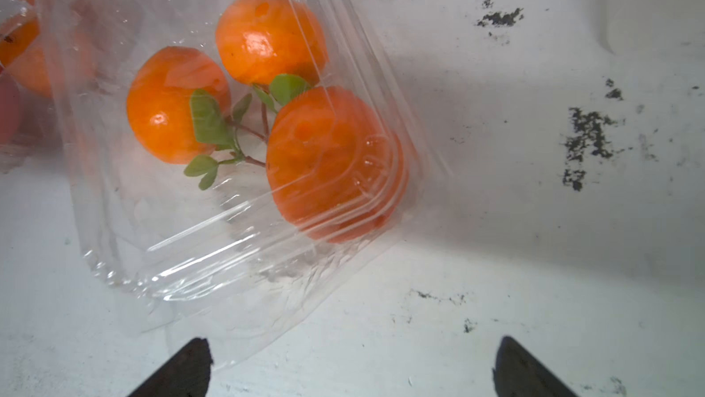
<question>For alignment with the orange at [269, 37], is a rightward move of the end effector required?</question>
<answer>no</answer>
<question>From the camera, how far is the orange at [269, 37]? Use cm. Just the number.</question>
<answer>15.9</answer>
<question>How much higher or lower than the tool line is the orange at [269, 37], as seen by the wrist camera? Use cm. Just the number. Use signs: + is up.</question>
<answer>8.1</answer>
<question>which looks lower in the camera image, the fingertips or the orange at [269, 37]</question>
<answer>the fingertips</answer>
